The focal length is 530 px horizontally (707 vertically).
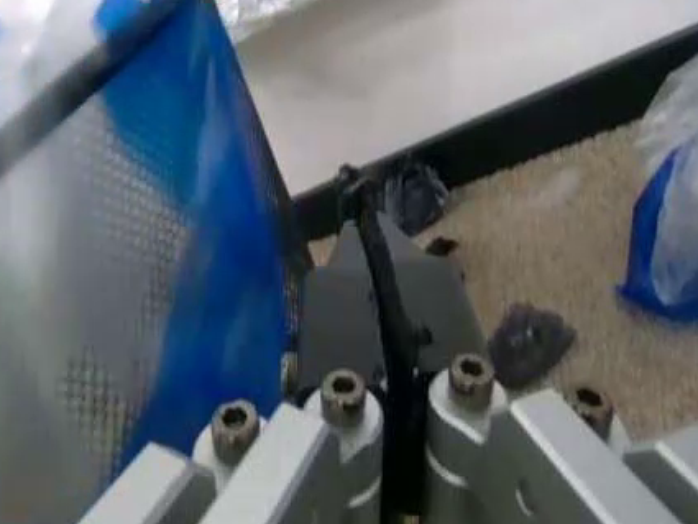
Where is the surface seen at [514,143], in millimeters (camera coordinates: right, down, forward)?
(166, -89, 544)

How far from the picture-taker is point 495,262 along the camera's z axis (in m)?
0.48

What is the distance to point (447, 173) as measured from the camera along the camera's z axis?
1.875 ft

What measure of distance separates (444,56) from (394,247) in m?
0.43

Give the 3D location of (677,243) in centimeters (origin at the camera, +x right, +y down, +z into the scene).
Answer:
(19.9, -0.9, 33.6)

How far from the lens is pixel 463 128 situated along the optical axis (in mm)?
549

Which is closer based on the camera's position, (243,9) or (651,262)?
(651,262)

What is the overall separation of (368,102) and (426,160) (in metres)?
0.08

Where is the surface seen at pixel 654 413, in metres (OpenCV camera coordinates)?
(0.180, 0.067, 0.328)

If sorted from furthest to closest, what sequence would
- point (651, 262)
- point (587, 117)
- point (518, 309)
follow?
point (587, 117) > point (518, 309) > point (651, 262)

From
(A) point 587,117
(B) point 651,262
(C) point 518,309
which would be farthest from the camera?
(A) point 587,117

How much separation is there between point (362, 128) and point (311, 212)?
101 millimetres

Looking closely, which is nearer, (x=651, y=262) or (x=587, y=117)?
(x=651, y=262)

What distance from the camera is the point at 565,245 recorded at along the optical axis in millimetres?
450

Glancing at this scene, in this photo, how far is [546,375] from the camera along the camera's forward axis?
1.237 feet

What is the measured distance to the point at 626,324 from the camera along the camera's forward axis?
0.38 meters

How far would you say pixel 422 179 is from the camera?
0.56 meters

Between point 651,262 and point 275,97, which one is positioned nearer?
point 651,262

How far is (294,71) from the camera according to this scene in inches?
21.88

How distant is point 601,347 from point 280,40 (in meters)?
0.37

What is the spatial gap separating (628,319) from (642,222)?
51 mm

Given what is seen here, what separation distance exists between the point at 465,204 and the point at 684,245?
237mm

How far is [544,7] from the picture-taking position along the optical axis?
19.11 inches
